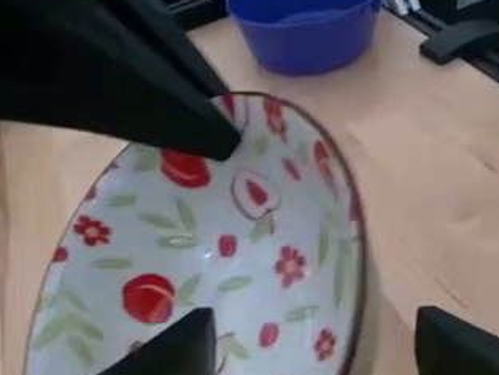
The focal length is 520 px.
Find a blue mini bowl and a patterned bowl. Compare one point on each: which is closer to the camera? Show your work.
Blue mini bowl: pixel (305, 3), depth ≈ 43.0 cm
Patterned bowl: pixel (231, 237), depth ≈ 16.4 cm
Comparison: 16.4 < 43.0
Closer: patterned bowl
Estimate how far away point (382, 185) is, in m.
0.30
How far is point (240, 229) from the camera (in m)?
0.16
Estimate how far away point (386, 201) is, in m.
0.29
